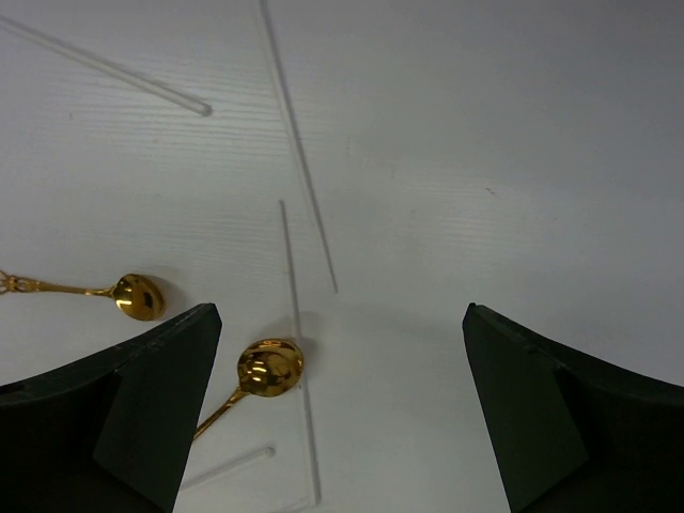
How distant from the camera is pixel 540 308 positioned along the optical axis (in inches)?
11.33

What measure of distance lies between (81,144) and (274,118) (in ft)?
0.47

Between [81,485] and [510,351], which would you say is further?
[510,351]

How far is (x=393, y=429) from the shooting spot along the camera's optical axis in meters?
0.31

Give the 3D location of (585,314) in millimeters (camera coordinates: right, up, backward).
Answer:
(169, -41, -285)

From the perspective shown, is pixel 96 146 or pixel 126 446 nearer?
pixel 126 446

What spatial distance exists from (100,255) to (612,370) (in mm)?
327

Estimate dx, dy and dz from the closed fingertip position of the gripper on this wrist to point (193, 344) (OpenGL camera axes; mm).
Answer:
(-43, -6, 23)

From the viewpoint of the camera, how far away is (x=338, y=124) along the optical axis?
0.28 meters

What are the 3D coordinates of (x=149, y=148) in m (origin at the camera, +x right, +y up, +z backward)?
(-0.135, 0.076, -0.299)

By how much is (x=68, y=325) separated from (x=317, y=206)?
0.22 m

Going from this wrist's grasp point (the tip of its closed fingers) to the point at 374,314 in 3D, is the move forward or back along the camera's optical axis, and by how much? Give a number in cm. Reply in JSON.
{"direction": "forward", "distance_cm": 15.0}

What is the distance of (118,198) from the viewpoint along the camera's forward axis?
1.003 ft

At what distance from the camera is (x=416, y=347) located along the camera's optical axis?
30.0cm

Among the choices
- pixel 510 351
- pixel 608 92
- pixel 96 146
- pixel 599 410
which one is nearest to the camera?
pixel 599 410

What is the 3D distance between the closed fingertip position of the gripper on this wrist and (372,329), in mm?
157

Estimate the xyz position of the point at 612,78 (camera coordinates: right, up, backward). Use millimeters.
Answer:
(174, 112, -264)

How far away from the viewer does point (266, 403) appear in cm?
31.6

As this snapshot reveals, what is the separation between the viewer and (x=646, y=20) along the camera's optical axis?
258mm

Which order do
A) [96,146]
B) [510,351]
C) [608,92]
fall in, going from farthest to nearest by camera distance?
[96,146] > [608,92] > [510,351]

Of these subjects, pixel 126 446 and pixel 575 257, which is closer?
pixel 126 446

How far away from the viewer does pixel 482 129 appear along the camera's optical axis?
27.6 cm

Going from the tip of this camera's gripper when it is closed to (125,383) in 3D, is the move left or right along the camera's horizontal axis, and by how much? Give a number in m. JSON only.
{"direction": "left", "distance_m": 0.044}

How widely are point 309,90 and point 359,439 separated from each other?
25.3cm

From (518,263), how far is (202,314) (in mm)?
225

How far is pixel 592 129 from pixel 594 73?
0.115 feet

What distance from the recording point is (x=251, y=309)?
308mm
